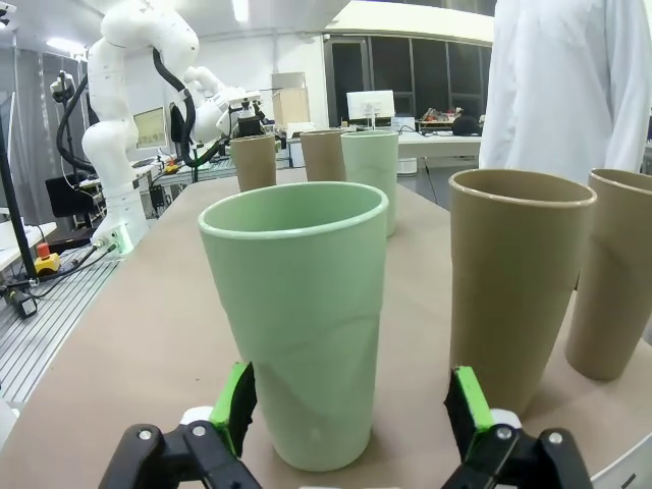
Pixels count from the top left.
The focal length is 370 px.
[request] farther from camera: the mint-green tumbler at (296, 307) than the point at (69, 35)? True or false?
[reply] false
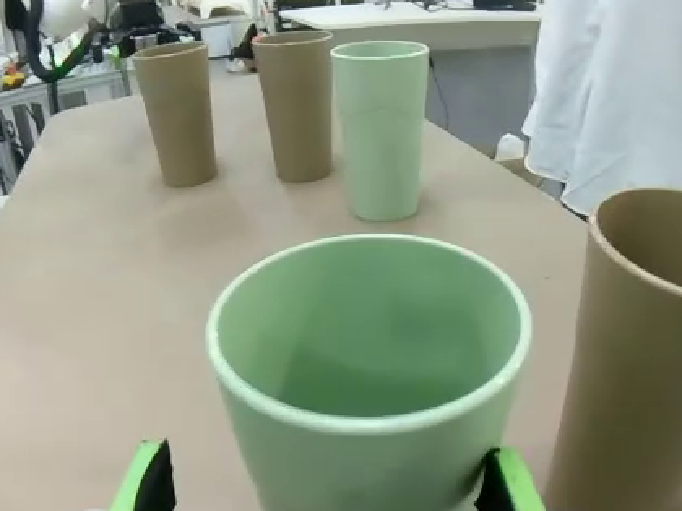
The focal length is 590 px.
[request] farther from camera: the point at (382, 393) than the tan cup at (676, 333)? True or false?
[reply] true
